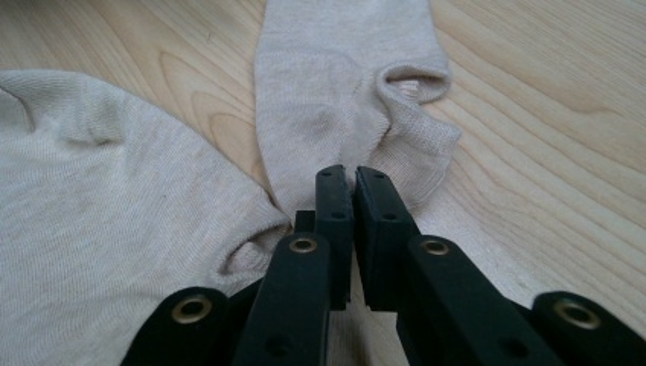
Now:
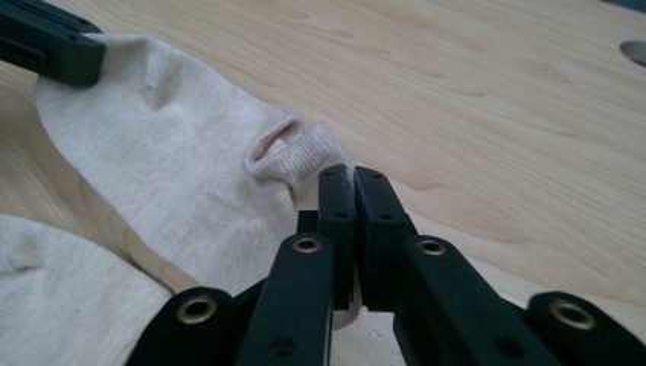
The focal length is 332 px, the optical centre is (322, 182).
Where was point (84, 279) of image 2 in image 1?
[169, 164]
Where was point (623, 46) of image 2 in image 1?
out of view
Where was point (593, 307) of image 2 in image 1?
on the gripper
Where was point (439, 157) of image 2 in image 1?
[608, 75]
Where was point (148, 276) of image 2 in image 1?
[241, 170]
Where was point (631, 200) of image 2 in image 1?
out of view
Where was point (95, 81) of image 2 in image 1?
moved
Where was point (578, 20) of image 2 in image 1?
out of view
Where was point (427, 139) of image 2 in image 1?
[591, 50]
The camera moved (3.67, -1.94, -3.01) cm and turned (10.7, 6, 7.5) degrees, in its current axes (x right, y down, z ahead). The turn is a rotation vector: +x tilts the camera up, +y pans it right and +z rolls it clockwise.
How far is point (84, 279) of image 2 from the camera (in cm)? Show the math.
In image 1: (169, 164)
Lens distortion: small
With the camera's turn undone = (169, 164) rotated by (-10.7, -6, -7.5) degrees = (125, 251)
Shift in x = 125 - 84 = 41 px
Pixels from centre = 125 - 322 = -197 px
Depth = (focal length * move right - pixels from centre * move ahead) / shift = (332 * 3.67 - (-197) * (-3.01)) / 41 = (1218.44 - 592.97) / 41 = 625.47 / 41 = 15.3 cm
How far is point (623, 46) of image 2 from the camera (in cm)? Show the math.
In image 1: out of view, so can't triangulate
Estimated depth ~ 28.9 cm
